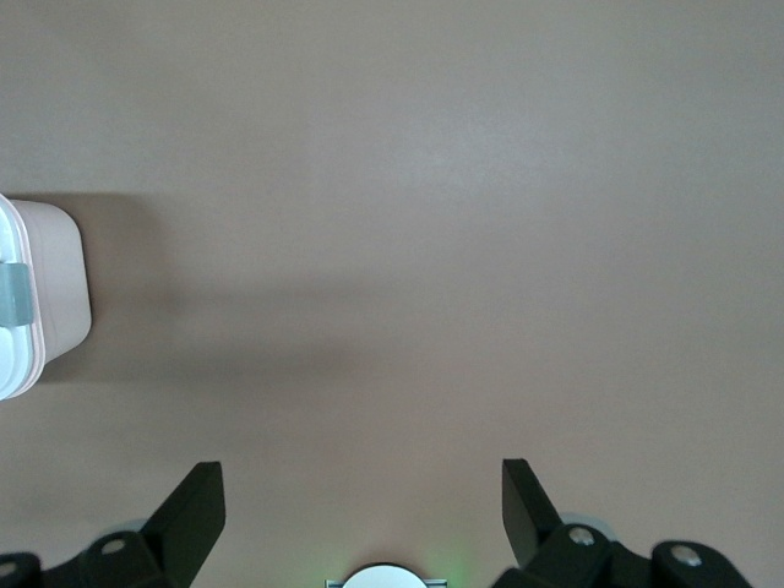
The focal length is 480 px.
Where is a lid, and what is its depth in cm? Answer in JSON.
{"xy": [20, 330], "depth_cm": 49.5}
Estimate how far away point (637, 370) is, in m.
0.656
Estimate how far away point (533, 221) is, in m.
0.618
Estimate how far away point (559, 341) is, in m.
0.648
